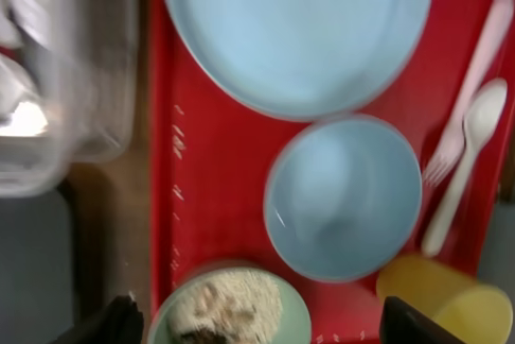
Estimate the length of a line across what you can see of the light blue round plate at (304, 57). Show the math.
Real size ~ 15.1 cm
Edges: (196, 59), (406, 59)
Size in the image = 406 - 196 = 210 px
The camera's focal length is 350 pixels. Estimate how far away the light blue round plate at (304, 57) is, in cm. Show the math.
Depth = focal length * real size / size in the image = 350 * 15.1 / 210 = 25.2 cm
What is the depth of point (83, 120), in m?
0.23
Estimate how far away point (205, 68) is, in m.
0.22
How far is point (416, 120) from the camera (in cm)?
28.9
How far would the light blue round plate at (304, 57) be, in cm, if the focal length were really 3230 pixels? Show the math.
Depth = focal length * real size / size in the image = 3230 * 15.1 / 210 = 232.3 cm
